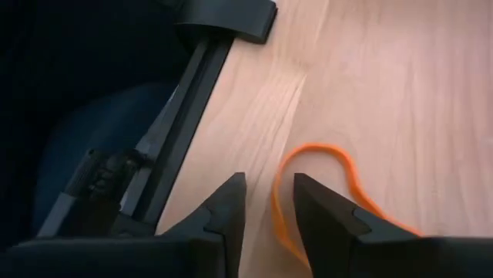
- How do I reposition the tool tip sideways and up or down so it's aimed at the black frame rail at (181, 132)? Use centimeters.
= 3.8 to the left; 2.3 up
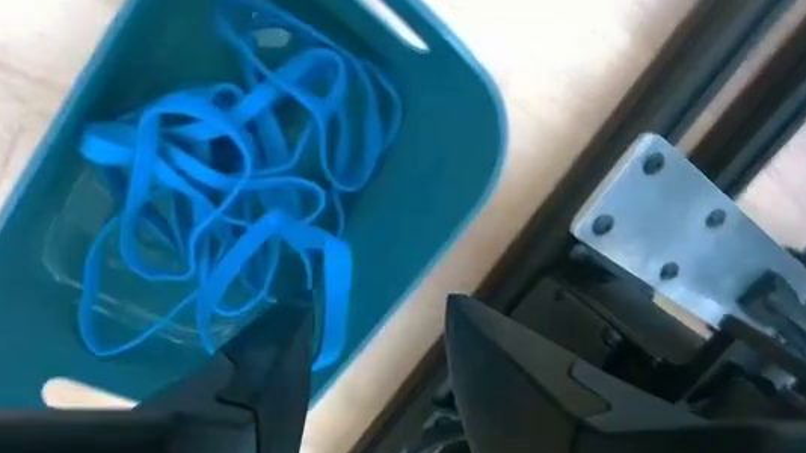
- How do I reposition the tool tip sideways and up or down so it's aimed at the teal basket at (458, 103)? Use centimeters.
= 2.3 to the right; 4.0 up
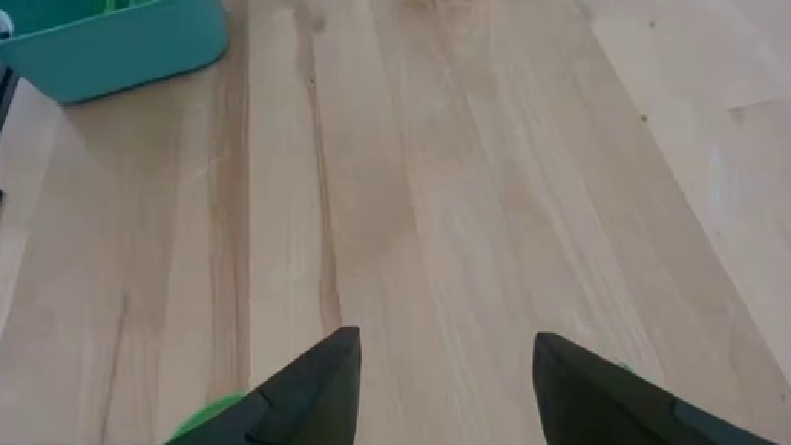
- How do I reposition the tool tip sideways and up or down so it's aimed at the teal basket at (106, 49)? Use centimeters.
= 20.4 to the left; 7.3 up
